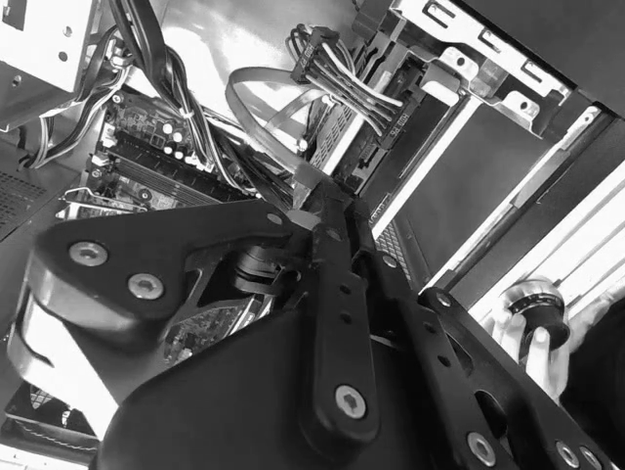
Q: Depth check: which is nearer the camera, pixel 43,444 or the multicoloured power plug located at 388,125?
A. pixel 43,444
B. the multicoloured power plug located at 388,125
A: B
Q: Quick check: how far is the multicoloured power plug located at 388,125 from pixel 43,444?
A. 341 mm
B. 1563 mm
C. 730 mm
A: A
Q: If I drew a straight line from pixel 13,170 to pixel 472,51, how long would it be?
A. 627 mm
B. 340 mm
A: B
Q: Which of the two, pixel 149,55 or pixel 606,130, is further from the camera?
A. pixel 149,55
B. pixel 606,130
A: A
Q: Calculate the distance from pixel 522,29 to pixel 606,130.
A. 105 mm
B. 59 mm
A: B
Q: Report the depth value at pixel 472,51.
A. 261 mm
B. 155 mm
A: B
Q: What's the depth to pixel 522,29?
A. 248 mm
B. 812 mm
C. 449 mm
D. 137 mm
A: D
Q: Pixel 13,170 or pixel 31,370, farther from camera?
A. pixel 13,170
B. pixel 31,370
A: A
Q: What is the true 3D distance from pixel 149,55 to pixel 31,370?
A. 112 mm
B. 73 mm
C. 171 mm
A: C
